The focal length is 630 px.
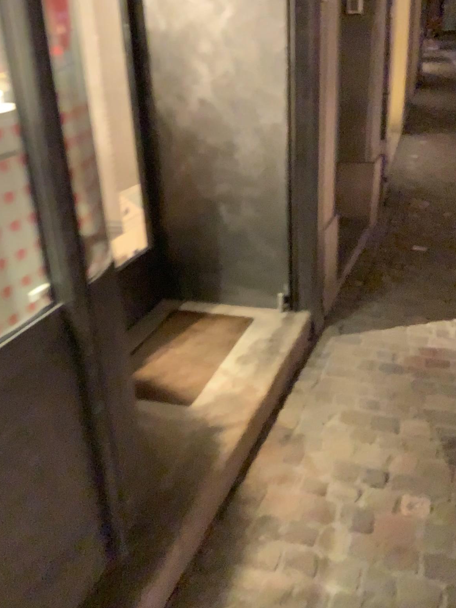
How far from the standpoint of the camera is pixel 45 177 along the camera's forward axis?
3.89ft

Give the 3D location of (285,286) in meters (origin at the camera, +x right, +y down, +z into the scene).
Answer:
(0.25, -0.08, 2.77)

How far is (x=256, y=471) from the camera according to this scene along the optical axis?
2.02 m

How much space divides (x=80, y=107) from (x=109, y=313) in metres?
1.35

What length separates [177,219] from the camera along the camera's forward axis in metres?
2.81

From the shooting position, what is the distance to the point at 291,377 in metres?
2.53

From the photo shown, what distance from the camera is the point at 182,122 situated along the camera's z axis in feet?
8.60

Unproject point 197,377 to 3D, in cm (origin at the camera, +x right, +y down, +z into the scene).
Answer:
(-11, 27, 234)

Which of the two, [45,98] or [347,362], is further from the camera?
[347,362]

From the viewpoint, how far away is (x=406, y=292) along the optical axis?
3312 mm

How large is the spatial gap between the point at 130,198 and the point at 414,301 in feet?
4.98

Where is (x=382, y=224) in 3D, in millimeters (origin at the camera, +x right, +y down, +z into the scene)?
(1101, -563, 4455)

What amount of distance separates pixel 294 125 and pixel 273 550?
1.61 m

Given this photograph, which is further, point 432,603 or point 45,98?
point 432,603

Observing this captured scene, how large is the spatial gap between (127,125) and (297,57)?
771 millimetres

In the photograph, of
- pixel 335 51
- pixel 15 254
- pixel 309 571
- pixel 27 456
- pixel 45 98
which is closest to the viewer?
pixel 45 98

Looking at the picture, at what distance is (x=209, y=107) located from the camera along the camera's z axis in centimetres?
256

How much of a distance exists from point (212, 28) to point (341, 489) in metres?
1.75

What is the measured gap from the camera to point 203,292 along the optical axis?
2922mm

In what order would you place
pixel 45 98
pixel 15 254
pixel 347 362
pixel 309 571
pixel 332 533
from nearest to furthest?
pixel 45 98
pixel 15 254
pixel 309 571
pixel 332 533
pixel 347 362

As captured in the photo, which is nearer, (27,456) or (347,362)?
(27,456)

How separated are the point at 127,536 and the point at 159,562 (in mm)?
117

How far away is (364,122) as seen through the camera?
13.5ft
